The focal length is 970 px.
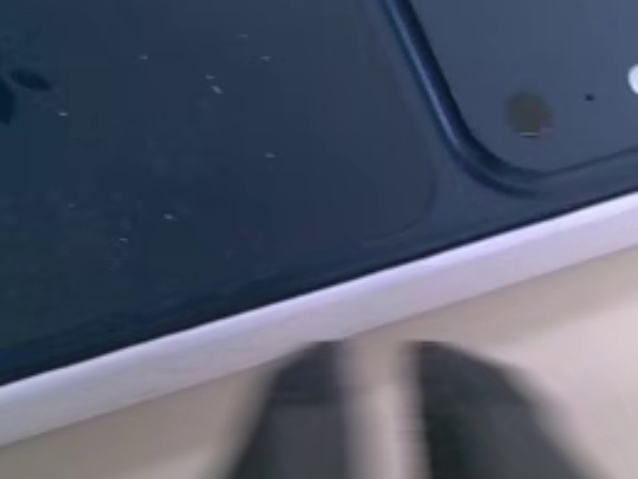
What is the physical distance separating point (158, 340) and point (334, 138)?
0.036 metres

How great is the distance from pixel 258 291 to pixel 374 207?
2.0 centimetres

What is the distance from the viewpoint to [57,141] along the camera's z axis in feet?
0.395

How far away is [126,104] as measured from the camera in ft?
0.409

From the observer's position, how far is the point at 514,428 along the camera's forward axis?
0.256ft

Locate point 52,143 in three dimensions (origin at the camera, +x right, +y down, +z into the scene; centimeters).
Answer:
(-3.3, -1.2, 12.0)

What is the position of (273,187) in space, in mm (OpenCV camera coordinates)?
(-6, -6, 124)

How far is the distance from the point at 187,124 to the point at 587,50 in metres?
0.060

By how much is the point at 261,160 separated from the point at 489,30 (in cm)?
4.1

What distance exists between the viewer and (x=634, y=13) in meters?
0.149

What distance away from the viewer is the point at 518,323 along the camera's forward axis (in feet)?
0.459

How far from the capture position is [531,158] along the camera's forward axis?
0.134 meters

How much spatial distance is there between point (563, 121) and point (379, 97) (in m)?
0.026

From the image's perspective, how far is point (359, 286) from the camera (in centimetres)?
12.2

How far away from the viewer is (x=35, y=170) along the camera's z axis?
118 mm

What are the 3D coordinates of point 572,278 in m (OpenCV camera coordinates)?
(0.038, 0.006, 0.145)

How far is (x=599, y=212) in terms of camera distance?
0.135 meters
